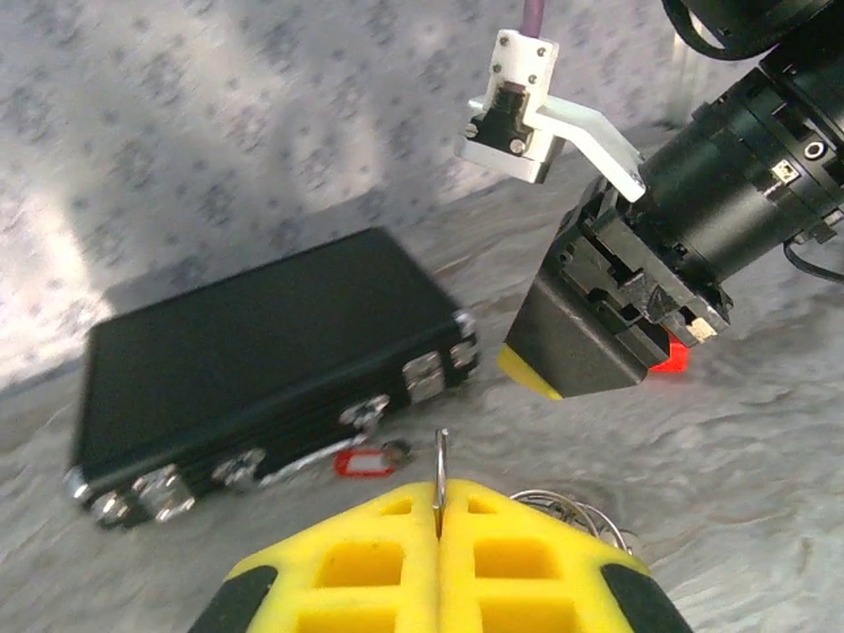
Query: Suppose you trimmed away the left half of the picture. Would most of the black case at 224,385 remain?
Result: no
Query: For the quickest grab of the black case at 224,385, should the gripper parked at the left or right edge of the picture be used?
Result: left
